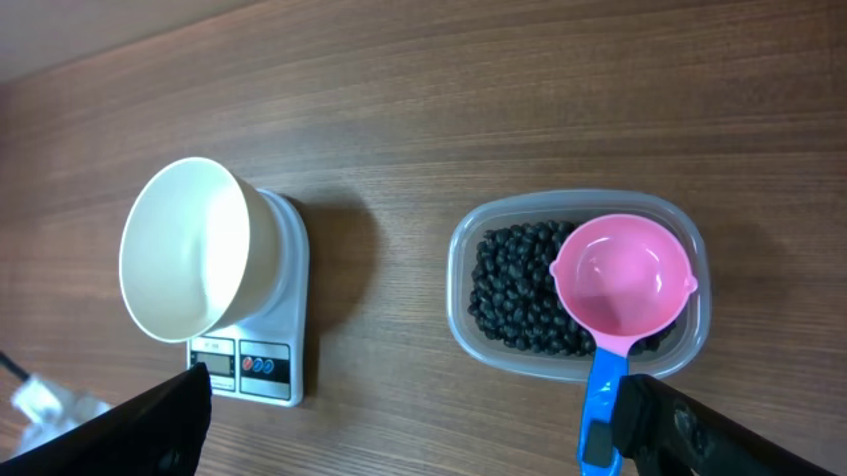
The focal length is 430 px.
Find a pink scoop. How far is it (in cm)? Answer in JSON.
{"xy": [622, 266], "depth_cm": 26.4}
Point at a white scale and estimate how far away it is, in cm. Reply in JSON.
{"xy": [248, 352], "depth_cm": 43.7}
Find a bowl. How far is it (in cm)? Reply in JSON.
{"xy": [563, 205], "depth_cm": 28.6}
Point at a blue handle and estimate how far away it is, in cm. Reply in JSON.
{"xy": [601, 401], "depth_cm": 25.0}
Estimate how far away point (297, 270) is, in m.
0.425
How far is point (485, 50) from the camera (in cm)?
40.2
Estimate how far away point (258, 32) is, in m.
0.529
